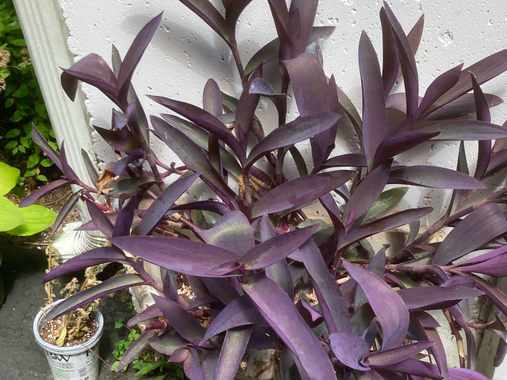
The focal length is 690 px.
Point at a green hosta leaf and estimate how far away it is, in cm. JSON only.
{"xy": [33, 219], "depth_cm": 107.9}
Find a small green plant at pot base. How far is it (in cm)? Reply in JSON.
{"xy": [147, 360], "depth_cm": 112.3}
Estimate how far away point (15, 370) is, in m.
1.126
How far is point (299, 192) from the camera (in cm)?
70.4
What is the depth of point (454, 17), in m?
0.856
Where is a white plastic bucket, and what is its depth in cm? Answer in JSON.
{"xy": [72, 358], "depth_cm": 105.1}
